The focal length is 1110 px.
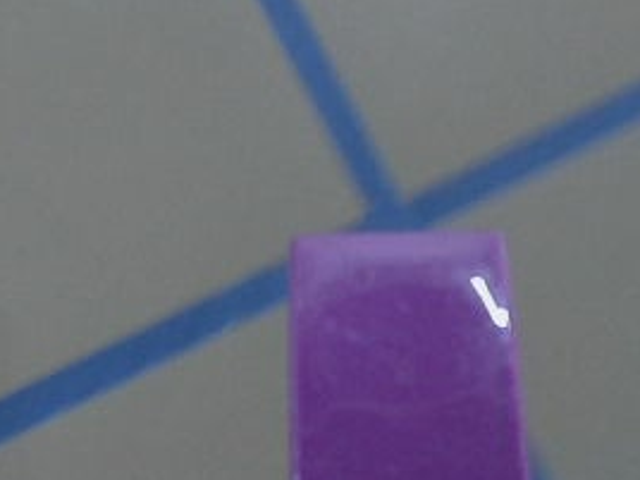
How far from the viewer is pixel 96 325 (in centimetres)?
26.3

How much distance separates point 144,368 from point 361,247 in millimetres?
124

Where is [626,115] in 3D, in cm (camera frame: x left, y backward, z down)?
(-8.2, -29.7, -3.3)

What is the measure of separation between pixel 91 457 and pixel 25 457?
0.015m

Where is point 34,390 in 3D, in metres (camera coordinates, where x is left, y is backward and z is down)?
(0.066, -0.257, 0.035)

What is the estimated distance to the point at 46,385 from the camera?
10.15 inches

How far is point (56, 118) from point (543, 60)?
0.128 metres

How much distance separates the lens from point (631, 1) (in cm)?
30.5

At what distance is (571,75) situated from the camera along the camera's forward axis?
0.297 metres

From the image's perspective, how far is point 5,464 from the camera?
25.3 centimetres

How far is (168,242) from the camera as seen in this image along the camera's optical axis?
27.1 cm

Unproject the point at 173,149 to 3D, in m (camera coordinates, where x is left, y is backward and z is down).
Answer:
(0.036, -0.276, -0.022)

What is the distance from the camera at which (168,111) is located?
0.914 ft

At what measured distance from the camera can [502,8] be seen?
299 millimetres

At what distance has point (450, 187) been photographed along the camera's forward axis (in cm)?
28.5
